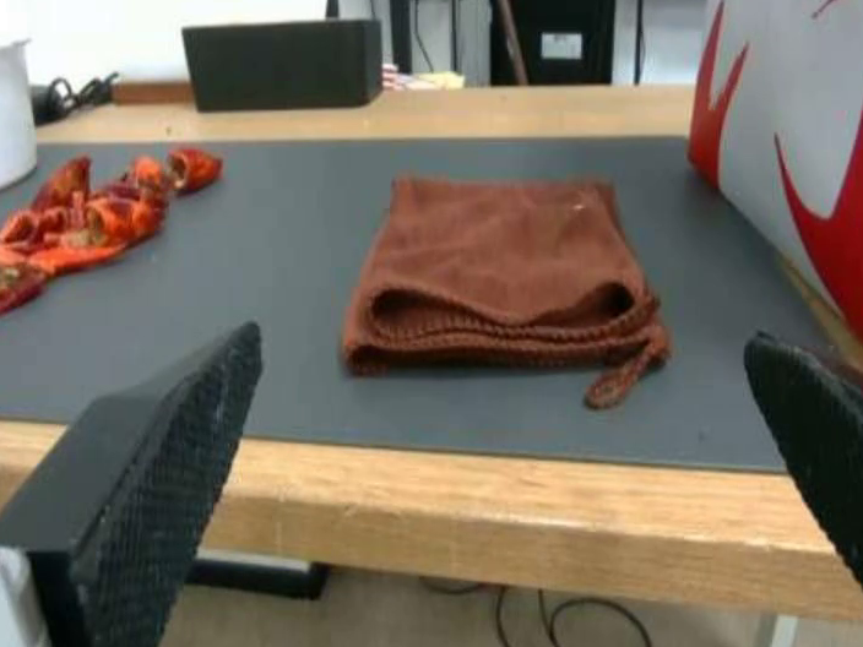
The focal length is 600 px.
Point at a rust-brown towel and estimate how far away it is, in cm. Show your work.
Pixel: (492, 275)
Endpoints: (365, 262), (658, 304)
Size in the image = sqrt((658 - 365)**2 + (304 - 262)**2) = 296 px
Actual size ~ 14.0 cm
Distance = focal length * actual size / size in the image = 600 * 14.0 / 296 = 28.4 cm
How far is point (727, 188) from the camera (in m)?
0.386
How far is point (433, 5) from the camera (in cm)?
180.5
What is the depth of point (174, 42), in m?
0.852
